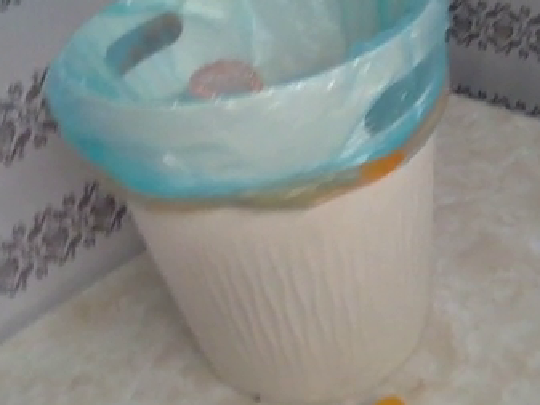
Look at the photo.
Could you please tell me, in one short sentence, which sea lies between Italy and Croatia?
The Adriatic Sea lies between Italy and Croatia.

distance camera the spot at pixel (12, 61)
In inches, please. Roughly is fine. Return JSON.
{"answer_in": 22}

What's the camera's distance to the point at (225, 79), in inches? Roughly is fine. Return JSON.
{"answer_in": 22}

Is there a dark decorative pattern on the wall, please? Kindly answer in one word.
Yes

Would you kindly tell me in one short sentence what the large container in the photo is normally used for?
It is normally used for collecting rubbish.

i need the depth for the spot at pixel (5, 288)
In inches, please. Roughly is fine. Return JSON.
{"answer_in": 25}

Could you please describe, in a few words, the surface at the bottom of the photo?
A beige, marbled-looking surface

